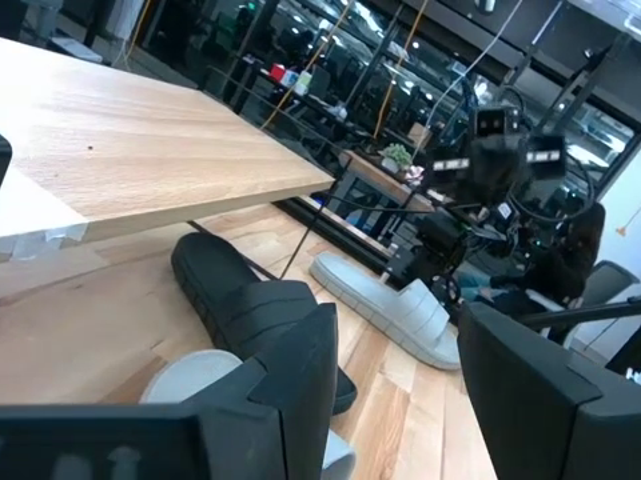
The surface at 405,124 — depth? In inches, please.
About 183.7 in.
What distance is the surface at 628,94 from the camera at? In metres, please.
About 4.509 m.
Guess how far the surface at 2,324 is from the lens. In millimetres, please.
About 298 mm.
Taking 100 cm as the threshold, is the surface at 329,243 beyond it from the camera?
No.
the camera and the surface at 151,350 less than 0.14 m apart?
No.
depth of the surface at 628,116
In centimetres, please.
About 454.3 cm.
